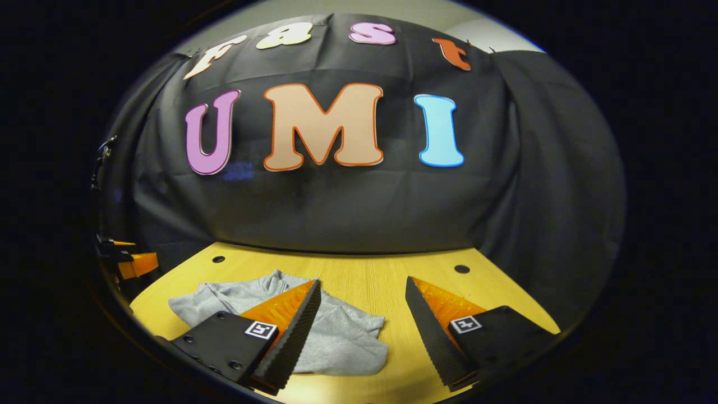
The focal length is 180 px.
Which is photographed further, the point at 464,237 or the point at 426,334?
the point at 464,237

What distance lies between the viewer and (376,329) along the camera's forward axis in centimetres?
30.8

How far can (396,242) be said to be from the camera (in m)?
0.632

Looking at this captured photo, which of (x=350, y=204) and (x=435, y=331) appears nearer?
(x=435, y=331)

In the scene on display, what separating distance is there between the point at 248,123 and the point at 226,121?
87 millimetres

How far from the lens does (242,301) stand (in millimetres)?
349

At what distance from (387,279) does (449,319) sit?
485 mm

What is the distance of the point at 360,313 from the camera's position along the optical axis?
367mm

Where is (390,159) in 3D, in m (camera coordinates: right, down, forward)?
(0.091, -0.161, 0.519)

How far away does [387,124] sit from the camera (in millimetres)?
483

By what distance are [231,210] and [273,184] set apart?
7.77 inches

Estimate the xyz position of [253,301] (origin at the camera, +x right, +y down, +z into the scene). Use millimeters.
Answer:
(-287, 291, 359)

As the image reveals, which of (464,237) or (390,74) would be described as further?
(464,237)

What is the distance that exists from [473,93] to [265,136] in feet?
2.467

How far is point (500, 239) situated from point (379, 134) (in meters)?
0.714

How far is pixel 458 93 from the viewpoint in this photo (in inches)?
17.72

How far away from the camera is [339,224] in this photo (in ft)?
1.932

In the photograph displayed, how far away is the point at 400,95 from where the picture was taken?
0.451 meters

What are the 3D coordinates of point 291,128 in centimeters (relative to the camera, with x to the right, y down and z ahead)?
(-19.8, -25.7, 45.5)

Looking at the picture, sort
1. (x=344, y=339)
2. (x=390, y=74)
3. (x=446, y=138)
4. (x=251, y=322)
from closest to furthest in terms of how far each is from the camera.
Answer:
(x=251, y=322) → (x=344, y=339) → (x=390, y=74) → (x=446, y=138)

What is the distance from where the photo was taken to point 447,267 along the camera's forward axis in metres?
0.569

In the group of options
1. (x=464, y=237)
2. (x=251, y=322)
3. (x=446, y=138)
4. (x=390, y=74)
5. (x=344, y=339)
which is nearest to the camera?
(x=251, y=322)

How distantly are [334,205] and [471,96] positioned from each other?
2.247 feet
